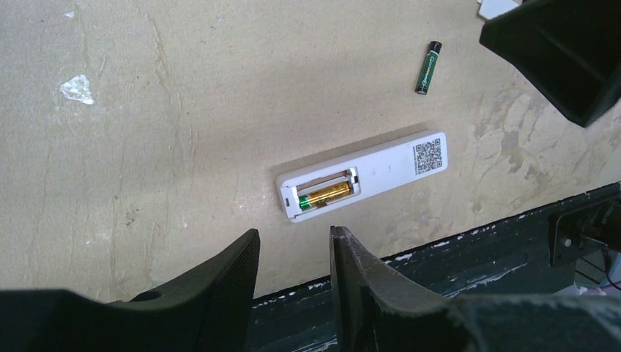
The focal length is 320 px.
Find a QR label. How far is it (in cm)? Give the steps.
Location: (428, 150)
Opposite edges: (427, 142), (429, 170)
Size in pixels = √((429 − 427)² + (170 − 142)²) = 28 px
Physical size ≈ 2.4 cm
Distance from the camera = focal length × physical size / size in pixels = 320 × 2.4 / 28 = 27.4 cm
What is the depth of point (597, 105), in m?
0.13
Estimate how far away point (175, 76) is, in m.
0.21
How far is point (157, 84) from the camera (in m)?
0.20
